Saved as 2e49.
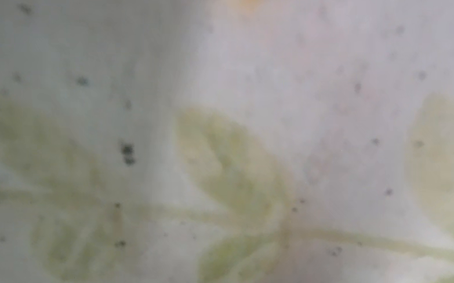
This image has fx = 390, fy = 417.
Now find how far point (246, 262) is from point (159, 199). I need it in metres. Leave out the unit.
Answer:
0.021
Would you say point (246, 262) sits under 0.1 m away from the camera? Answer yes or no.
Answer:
Yes.
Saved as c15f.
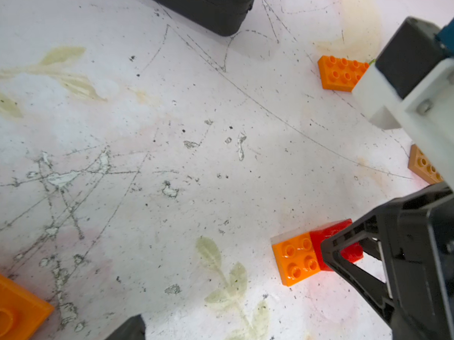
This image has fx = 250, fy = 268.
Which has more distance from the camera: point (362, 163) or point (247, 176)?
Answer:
point (362, 163)
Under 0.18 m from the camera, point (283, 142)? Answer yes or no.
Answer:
No.
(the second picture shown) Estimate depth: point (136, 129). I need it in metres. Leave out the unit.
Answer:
0.202
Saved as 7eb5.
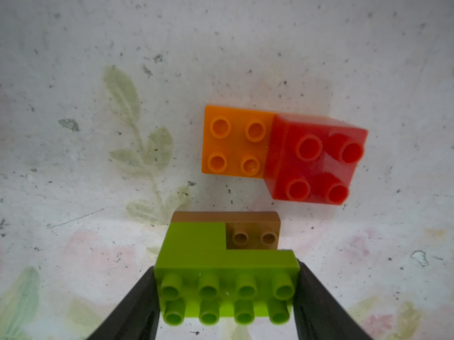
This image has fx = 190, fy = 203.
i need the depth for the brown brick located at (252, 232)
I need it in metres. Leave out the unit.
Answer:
0.112
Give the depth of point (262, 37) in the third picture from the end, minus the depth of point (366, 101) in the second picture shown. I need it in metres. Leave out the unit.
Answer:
-0.082
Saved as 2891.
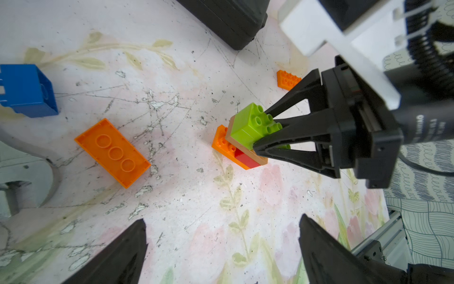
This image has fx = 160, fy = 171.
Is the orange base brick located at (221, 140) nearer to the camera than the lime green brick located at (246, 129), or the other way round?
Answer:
lime green brick
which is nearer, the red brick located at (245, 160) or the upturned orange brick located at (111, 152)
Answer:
upturned orange brick
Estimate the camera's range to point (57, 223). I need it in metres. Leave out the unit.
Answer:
0.141
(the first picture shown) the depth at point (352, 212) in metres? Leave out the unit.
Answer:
0.067
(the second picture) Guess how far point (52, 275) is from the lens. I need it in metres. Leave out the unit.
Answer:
0.165
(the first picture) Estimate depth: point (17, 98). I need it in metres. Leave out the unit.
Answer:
0.066
